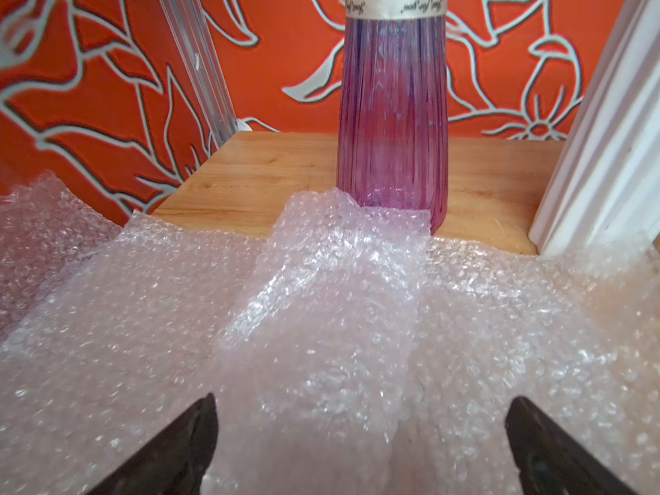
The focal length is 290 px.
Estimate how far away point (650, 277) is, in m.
0.169
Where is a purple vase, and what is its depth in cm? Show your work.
Location: (391, 134)
Edge pixels: (339, 115), (447, 116)
Span in pixels = √((447 - 339)² + (116 - 115)²) = 108 px
Actual span ≈ 7.7 cm
Depth = focal length · actual span / span in pixels = 290 · 7.7 / 108 = 20.7 cm
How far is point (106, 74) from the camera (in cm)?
31.6
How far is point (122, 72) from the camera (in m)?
0.332
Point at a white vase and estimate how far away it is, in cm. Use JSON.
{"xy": [649, 134], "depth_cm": 16.5}
